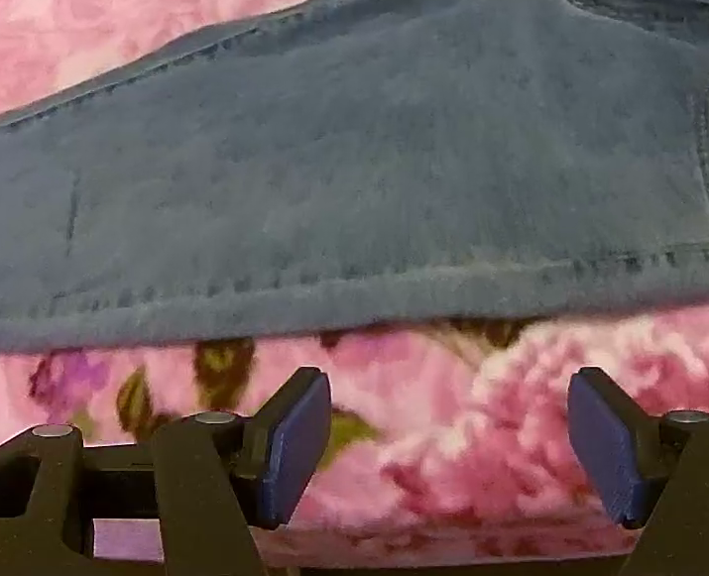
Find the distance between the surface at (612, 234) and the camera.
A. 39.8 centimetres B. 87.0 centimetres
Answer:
A.
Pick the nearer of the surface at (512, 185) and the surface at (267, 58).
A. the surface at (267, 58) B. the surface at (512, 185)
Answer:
B.
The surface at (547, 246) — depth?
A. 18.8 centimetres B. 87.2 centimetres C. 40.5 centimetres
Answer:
C.
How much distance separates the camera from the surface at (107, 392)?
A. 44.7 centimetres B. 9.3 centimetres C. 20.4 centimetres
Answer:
A.
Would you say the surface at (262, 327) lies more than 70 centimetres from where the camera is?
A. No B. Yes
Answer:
A.
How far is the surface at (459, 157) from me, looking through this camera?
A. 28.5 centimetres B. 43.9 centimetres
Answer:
B.
